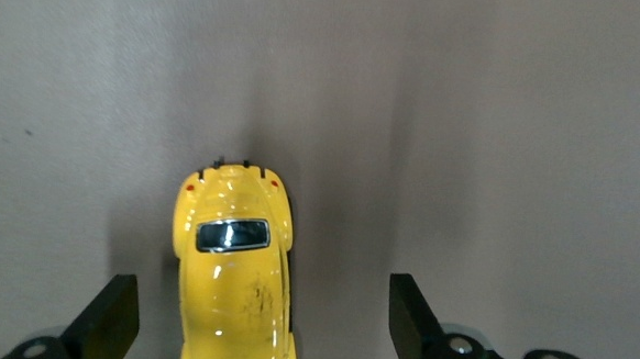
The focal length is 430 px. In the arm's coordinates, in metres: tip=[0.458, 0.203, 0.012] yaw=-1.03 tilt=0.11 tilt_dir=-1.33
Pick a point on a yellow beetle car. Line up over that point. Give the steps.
Yellow beetle car: at (233, 276)
Where the gripper would land: (264, 282)
Gap right in the image ≈ -0.011 m
Gap up in the image ≈ 0.013 m
Image right, in the arm's axes = (cos(yaw), sin(yaw)) = (cos(-1.03), sin(-1.03)) = (0.515, -0.857)
Image up, in the arm's axes = (-sin(yaw), cos(yaw)) = (0.857, 0.515)
Move = gap right * image right + gap up * image up = -0.011 * (0.515, -0.857) + 0.013 * (0.857, 0.515) = (0.005, 0.016) m
Target = tip + move = (0.458, 0.203) + (0.005, 0.016) = (0.463, 0.219) m
Length of the move = sqrt(0.005^2 + 0.016^2) = 0.017 m
Already lined up (within 0.02 m)? 0.017 < 0.02, so yes
